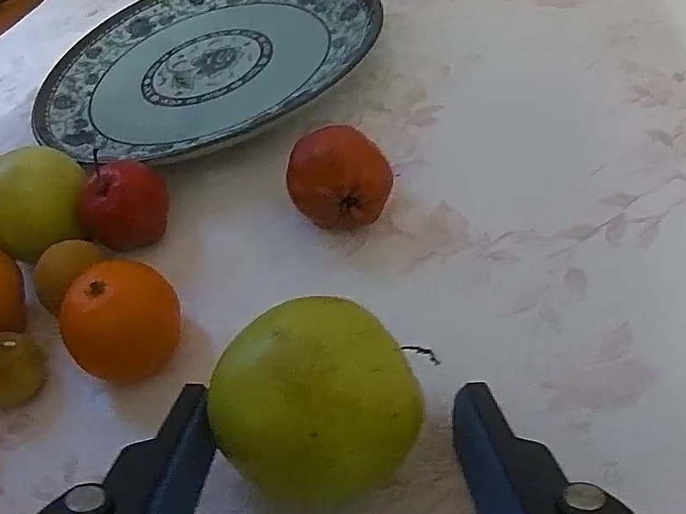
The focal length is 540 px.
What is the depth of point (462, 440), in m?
0.110
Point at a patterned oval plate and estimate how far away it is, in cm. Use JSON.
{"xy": [224, 53], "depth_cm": 24.5}
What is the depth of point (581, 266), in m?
0.147
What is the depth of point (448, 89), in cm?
20.8
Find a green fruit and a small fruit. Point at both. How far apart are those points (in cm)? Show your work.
Green fruit: at (315, 401), depth ≈ 9.7 cm
Small fruit: at (118, 315), depth ≈ 13.1 cm
Difference in the image plane ≈ 5.5 cm
Depth difference = 13.1 − 9.7 = 3.4 cm
Total distance = √(difference in the image plane² + depth difference²) = √(5.5² + 3.4²) = 6.5 cm
